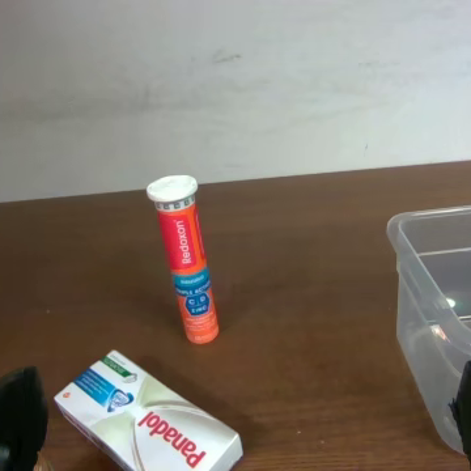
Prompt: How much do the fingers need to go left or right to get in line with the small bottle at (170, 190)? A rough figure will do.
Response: left: 5 centimetres

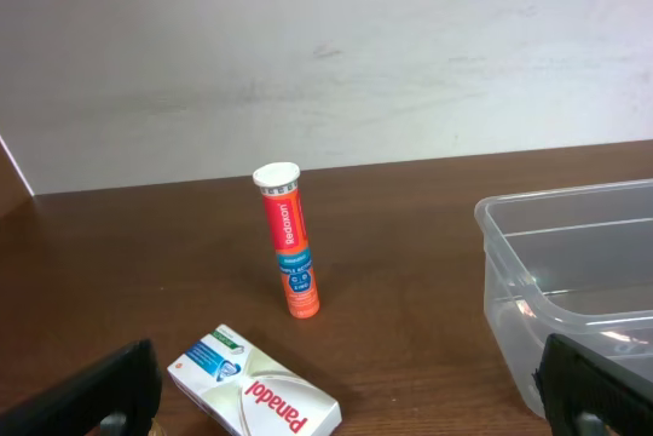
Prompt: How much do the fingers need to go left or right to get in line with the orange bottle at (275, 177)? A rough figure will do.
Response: left: 5 centimetres

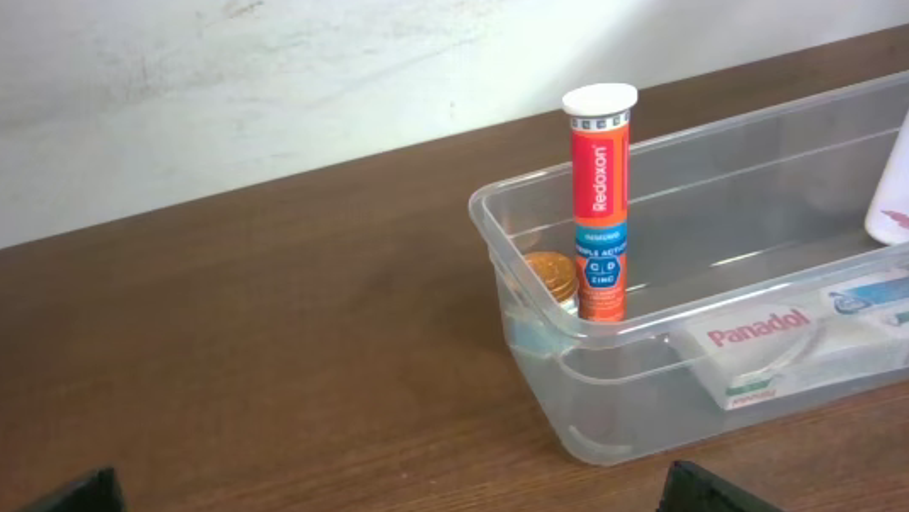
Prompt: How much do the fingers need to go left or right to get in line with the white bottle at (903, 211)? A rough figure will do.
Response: right: 30 centimetres

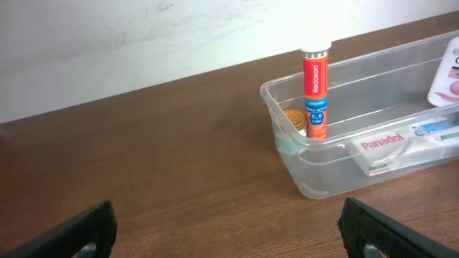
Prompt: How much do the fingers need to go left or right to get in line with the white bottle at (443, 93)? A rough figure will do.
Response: right: 30 centimetres

